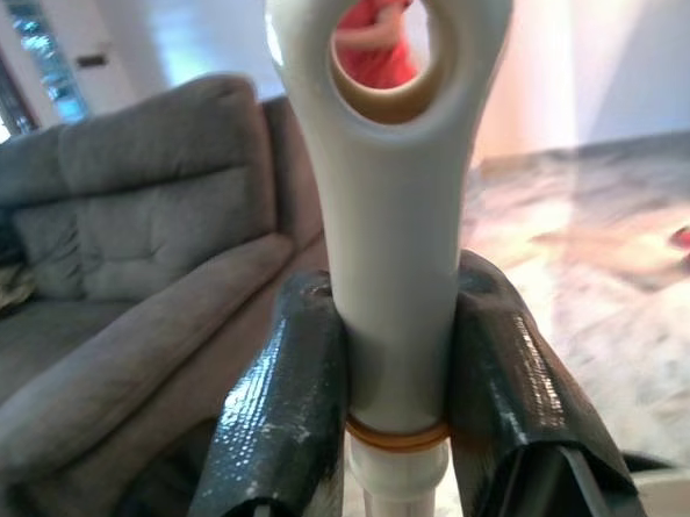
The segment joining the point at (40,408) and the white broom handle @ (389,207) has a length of 35 inches.
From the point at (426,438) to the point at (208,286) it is 36 inches.
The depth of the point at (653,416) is 39 inches.
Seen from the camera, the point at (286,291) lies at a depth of 4 inches.
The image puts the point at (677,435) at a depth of 37 inches.
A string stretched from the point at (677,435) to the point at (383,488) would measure 44 inches.
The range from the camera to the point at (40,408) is 30 inches.
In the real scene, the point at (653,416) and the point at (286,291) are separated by 47 inches, point to point.
